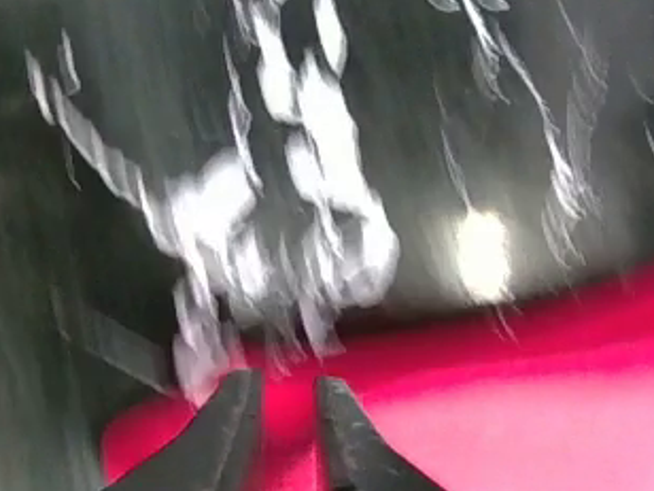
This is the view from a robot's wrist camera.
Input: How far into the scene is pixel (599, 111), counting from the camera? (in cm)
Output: Maybe 22.3 cm.
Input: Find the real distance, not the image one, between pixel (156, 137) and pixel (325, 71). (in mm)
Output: About 43 mm.
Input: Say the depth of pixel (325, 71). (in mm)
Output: That's 197 mm.
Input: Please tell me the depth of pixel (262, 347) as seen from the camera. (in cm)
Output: Its depth is about 19.9 cm.
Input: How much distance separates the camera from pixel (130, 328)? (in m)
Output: Estimated at 0.188 m.
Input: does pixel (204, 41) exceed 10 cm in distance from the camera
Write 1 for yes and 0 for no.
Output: 1
